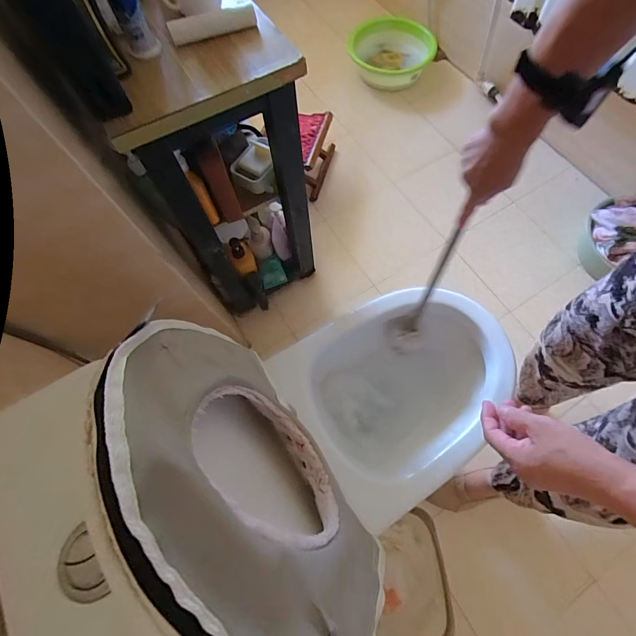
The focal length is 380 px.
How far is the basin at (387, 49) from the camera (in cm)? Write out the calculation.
Endpoints: (347, 50), (438, 50)
True span ≈ 35.6 cm
Span in pixels = 438 - 347 = 91 px
Distance = focal length · true span / span in pixels = 380 · 35.6 / 91 = 148.7 cm
